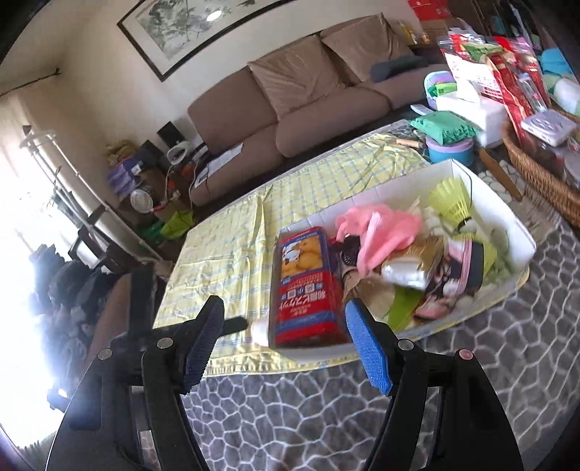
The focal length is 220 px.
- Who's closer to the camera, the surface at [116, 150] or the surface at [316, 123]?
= surface at [316, 123]
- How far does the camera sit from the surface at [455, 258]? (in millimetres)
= 174
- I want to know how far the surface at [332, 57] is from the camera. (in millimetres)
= 1132
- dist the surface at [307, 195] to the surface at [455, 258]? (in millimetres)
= 389
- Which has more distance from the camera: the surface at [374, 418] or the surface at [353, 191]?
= surface at [353, 191]
